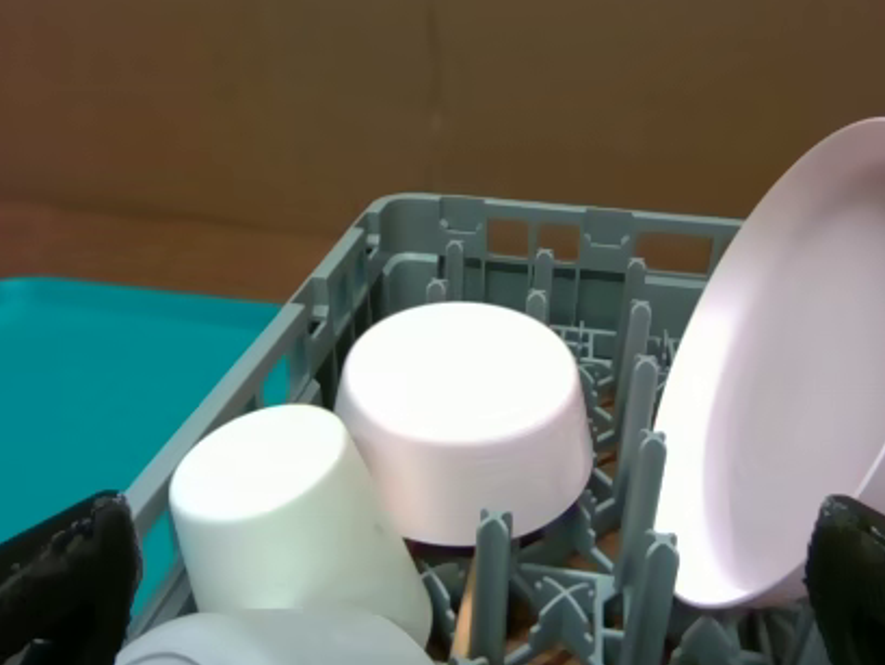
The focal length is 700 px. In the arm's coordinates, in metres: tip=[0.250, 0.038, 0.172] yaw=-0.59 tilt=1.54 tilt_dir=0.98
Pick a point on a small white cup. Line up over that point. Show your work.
Small white cup: at (291, 544)
Spot straight below the gripper: below the picture
Error right in the picture: about -0.049 m
Error up in the picture: about 0.077 m
Picture right, in the arm's axes = (cos(yaw), sin(yaw)) = (cos(-0.59), sin(-0.59)) = (0.831, -0.556)
Picture up, in the arm's axes = (-sin(yaw), cos(yaw)) = (0.556, 0.831)
Move = error right * picture right + error up * picture up = -0.049 * (0.831, -0.556) + 0.077 * (0.556, 0.831) = (0.002, 0.091) m
Target = tip + move = (0.250, 0.038) + (0.002, 0.091) = (0.252, 0.129) m
Distance to move = sqrt(0.002^2 + 0.091^2) = 0.091 m
Lined up already (within 0.02 m)? 0.091 >= 0.02, so no
